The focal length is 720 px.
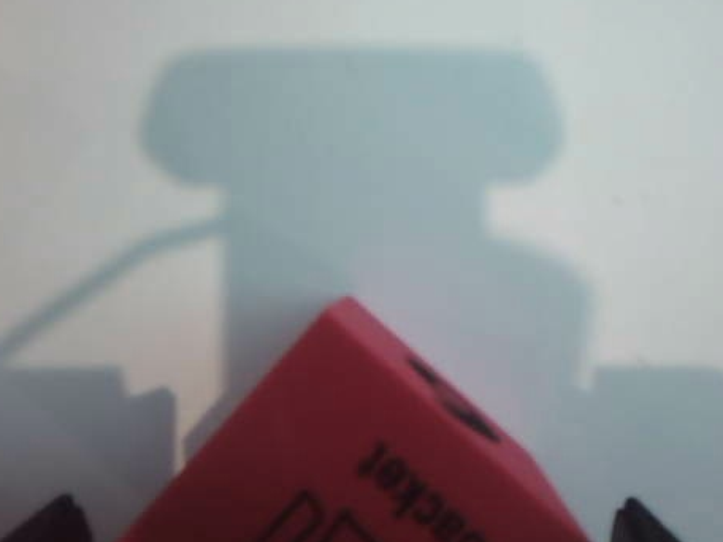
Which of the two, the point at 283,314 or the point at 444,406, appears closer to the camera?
the point at 444,406

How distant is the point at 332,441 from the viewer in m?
0.100

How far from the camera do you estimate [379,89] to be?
14.9 centimetres

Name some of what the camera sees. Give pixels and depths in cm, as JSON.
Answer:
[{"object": "red block", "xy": [348, 468], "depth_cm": 10.0}]

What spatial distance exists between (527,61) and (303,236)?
5.9 centimetres

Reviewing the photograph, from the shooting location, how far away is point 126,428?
0.505 ft

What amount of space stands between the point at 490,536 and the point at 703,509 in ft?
0.241

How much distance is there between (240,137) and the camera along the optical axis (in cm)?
15.1

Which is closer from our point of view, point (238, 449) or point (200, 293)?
point (238, 449)

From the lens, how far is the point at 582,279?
148mm

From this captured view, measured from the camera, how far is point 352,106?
0.150m

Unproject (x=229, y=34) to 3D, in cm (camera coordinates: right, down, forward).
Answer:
(-2.7, -4.9, 15.1)

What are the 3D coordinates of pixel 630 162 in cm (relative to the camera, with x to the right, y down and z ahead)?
(5.6, -2.3, 14.6)

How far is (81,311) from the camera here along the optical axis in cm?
15.4

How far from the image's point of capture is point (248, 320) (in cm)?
15.2

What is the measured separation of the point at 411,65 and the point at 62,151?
0.243ft

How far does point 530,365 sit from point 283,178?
0.065 metres
